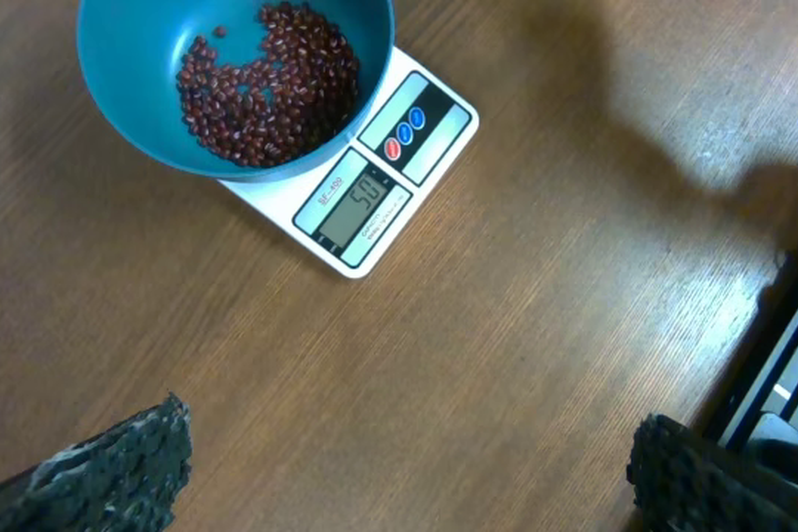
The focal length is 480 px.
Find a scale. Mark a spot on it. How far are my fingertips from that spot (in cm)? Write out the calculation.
Where the fingertips would meet: at (414, 436), depth ~ 9.5 cm
Scale: at (374, 192), depth ~ 33.3 cm
Ahead = object depth - fingertip depth = 33.3 - 9.5 = 23.8 cm
Right of the fingertips ~ -3.0 cm
Down from the fingertips ~ -8.5 cm
Distance = sqrt(ahead**2 + right**2 + down**2) = sqrt(23.8**2 + (-3.0)**2 + (-8.5)**2) = 25.4 cm
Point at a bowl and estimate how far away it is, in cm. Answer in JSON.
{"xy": [234, 82], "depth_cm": 31.5}
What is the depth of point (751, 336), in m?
0.35
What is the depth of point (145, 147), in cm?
24.9
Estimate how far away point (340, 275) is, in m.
0.34
